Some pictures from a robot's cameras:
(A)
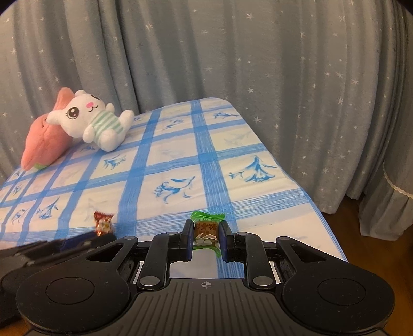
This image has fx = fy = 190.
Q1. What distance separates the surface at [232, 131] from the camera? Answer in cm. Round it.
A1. 36cm

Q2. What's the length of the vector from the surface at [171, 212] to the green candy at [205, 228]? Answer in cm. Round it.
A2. 10cm

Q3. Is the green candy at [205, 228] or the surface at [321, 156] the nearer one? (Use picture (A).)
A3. The green candy at [205, 228]

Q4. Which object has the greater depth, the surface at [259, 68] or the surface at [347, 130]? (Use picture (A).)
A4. The surface at [347, 130]

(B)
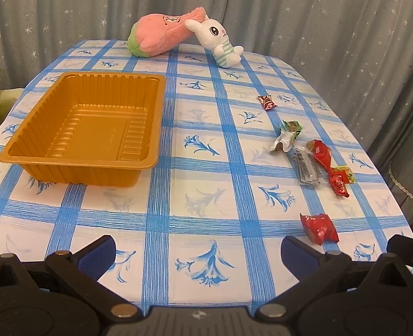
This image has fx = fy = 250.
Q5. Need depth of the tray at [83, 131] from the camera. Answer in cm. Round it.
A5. 41cm

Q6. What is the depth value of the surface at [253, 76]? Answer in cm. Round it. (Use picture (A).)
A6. 57cm

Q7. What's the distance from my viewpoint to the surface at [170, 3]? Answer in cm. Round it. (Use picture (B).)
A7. 85cm

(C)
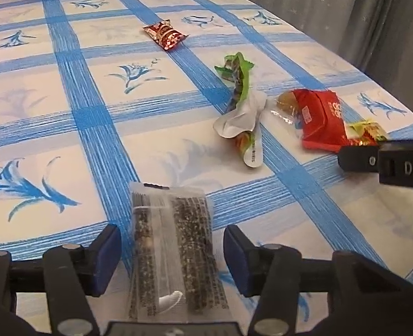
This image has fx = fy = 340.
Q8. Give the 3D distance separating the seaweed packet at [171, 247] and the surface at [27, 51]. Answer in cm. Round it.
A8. 28cm

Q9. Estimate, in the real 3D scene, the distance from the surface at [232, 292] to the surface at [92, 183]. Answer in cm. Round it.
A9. 11cm

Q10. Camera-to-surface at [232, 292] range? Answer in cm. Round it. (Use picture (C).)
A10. 16cm

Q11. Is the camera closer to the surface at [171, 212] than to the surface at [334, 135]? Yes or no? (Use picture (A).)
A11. Yes

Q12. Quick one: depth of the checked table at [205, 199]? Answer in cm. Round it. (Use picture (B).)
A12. 35cm

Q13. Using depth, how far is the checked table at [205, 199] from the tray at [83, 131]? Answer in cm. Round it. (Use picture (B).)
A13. 25cm

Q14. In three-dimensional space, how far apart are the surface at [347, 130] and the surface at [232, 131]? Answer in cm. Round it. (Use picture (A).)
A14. 69cm

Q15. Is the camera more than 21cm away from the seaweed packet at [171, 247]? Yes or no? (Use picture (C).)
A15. No

